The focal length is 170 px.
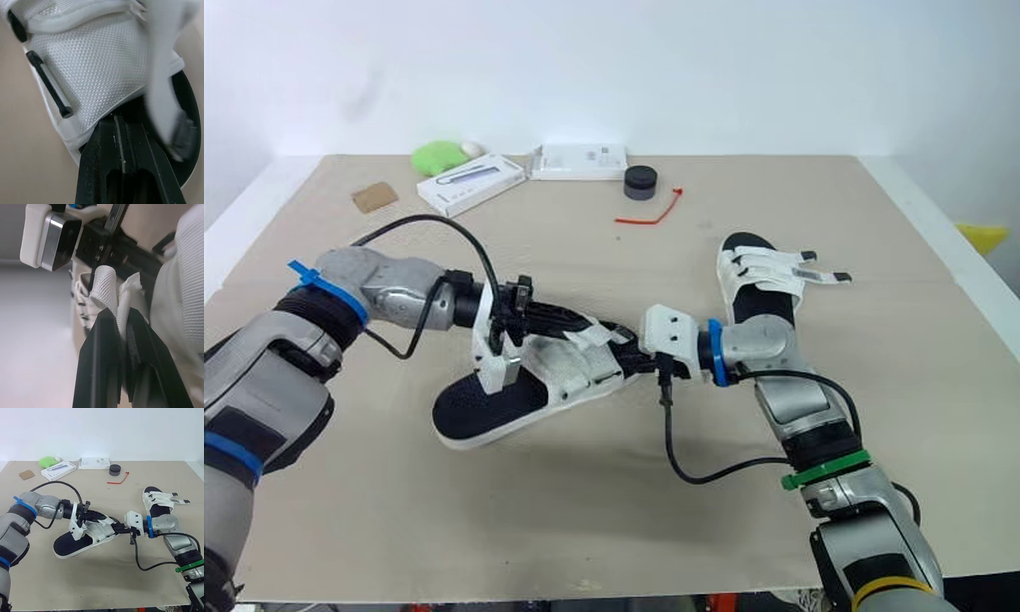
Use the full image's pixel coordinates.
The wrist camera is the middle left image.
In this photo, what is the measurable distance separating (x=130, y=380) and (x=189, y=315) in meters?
0.036

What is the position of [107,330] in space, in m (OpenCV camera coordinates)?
(0.002, 0.010, 0.067)

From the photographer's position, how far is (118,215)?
0.150 m

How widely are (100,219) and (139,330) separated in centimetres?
14.2

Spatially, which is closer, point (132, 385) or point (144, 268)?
point (132, 385)

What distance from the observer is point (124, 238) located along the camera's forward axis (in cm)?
16.5

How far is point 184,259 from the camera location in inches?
2.77

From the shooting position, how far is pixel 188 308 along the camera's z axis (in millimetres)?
71

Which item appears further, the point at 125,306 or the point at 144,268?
the point at 144,268

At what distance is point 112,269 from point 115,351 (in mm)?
58

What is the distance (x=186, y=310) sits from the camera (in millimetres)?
73

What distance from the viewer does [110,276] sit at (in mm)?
97

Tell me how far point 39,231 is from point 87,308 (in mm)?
242

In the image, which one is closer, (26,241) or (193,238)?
(193,238)

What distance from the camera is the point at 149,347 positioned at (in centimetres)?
6.2

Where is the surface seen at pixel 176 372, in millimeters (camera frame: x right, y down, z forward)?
(26, 23, 57)

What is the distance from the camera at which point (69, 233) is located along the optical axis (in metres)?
0.128
